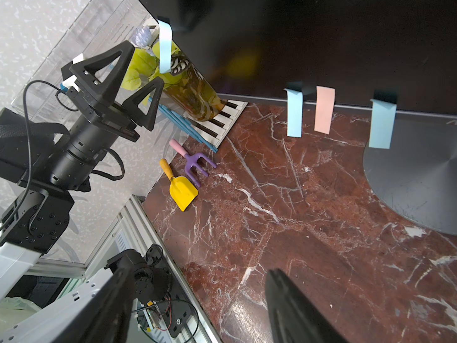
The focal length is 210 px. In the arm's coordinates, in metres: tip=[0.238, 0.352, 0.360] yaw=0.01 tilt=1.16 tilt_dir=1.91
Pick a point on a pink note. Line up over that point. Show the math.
Pink note: at (324, 109)
Spot straight below the gripper: (333, 300)
Offset right in the picture ≈ 0.077 m, after correcting for the viewing angle (in raw pixels, the point is left of the landing spot)
Offset up in the picture ≈ 0.187 m
Picture right, in the arm's axes = (cos(yaw), sin(yaw)) = (cos(0.01), sin(0.01)) = (1.000, 0.010)
Picture up, in the arm's axes = (-sin(yaw), cos(yaw)) = (-0.010, 1.000)
Move = offset right × picture right + offset up × picture up = 0.077 × (1.000, 0.010) + 0.187 × (-0.010, 1.000) = (0.075, 0.188) m
Goal = tip + move = (0.238, 0.352) + (0.075, 0.188) = (0.313, 0.540) m
Distance to move = √(0.075² + 0.188²) = 0.202 m
Lined up already (within 0.02 m)? 0.202 ≥ 0.02, so no
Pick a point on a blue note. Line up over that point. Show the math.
Blue note: at (294, 112)
Spot straight below the gripper: (333, 300)
Offset right in the picture ≈ 0.044 m, after correcting for the viewing angle (in raw pixels, the point is left of the landing spot)
Offset up in the picture ≈ 0.201 m
Picture right, in the arm's axes = (cos(yaw), sin(yaw)) = (cos(0.01), sin(0.01)) = (1.000, 0.010)
Picture up, in the arm's axes = (-sin(yaw), cos(yaw)) = (-0.010, 1.000)
Move = offset right × picture right + offset up × picture up = 0.044 × (1.000, 0.010) + 0.201 × (-0.010, 1.000) = (0.042, 0.201) m
Goal = tip + move = (0.238, 0.352) + (0.042, 0.201) = (0.280, 0.553) m
Distance to move = √(0.042² + 0.201²) = 0.205 m
Lined up already (within 0.02 m)? 0.205 ≥ 0.02, so no
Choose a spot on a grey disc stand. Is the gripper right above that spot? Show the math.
Grey disc stand: at (425, 194)
Spot straight below the gripper: (333, 300)
Offset right in the picture ≈ 0.159 m
Offset up in the picture ≈ 0.120 m
Picture right, in the arm's axes = (cos(yaw), sin(yaw)) = (cos(0.01), sin(0.01)) = (1.000, 0.010)
Picture up, in the arm's axes = (-sin(yaw), cos(yaw)) = (-0.010, 1.000)
Move = offset right × picture right + offset up × picture up = 0.159 × (1.000, 0.010) + 0.120 × (-0.010, 1.000) = (0.158, 0.122) m
Goal = tip + move = (0.238, 0.352) + (0.158, 0.122) = (0.396, 0.474) m
Distance to move = √(0.158² + 0.122²) = 0.200 m
Lined up (within 0.02 m)? 0.200 ≥ 0.02, so no
